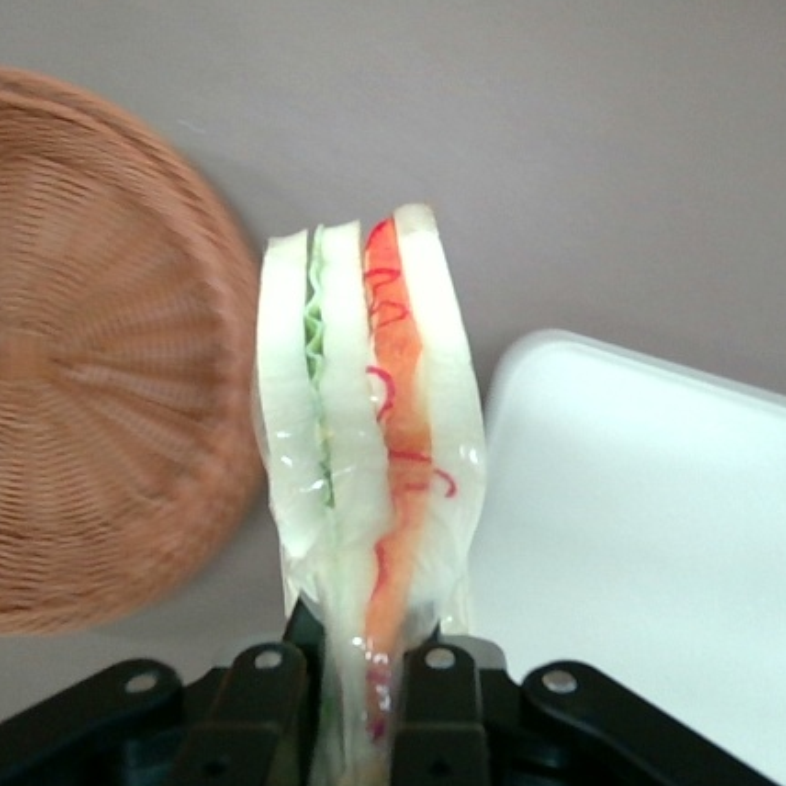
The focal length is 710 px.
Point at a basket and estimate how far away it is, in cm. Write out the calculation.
Position in the image: (11, 403)
Edges: (48, 79), (48, 632)
Span in pixels = 632 - 79 = 553 px
Physical span ≈ 28.5 cm
Depth = focal length * physical span / span in pixels = 710 * 28.5 / 553 = 36.6 cm
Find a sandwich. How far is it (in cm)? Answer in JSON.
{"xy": [370, 458], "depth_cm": 14.1}
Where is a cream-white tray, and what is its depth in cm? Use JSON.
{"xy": [753, 551], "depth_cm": 43.6}
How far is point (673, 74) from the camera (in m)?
0.40
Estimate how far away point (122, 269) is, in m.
0.39
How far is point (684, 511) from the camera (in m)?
0.43
